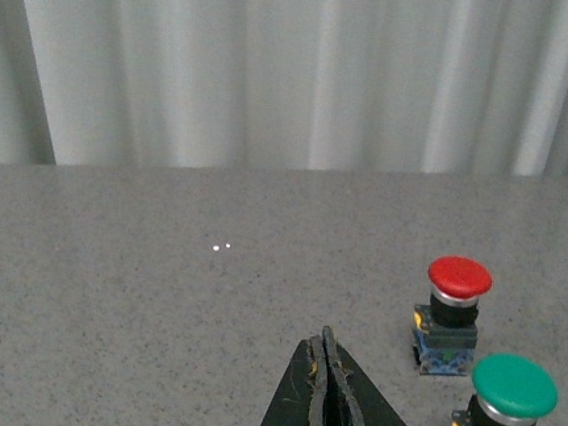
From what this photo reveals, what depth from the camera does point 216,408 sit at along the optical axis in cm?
32.3

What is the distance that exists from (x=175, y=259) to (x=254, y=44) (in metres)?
0.274

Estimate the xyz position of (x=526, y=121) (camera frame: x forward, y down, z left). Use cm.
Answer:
(63.3, -10.7, -28.5)

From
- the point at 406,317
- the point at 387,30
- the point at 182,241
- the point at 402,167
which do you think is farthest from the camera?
the point at 402,167

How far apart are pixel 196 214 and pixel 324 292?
187 millimetres

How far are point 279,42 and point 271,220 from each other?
0.204 metres

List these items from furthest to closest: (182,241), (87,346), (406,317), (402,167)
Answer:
(402,167)
(182,241)
(406,317)
(87,346)

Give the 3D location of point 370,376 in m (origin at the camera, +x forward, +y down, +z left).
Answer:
(0.353, 0.111, -0.058)

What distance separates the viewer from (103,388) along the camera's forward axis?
33.4 centimetres

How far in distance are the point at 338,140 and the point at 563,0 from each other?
27.4cm

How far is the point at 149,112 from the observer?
2.099 ft

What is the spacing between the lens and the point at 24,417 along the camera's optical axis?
12.21 inches

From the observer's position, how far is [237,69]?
613mm

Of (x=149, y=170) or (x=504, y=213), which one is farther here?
(x=149, y=170)

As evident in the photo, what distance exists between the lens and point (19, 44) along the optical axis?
610 millimetres

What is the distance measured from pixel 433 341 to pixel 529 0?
42.8 cm

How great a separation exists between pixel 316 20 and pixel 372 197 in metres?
0.206

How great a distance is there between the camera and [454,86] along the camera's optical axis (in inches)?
23.91

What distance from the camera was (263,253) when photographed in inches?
19.36

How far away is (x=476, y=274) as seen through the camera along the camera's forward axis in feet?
1.088

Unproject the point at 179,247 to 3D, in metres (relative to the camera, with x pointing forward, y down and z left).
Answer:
(0.498, 0.034, 0.100)

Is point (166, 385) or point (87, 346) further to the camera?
point (87, 346)

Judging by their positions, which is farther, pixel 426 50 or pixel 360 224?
pixel 426 50
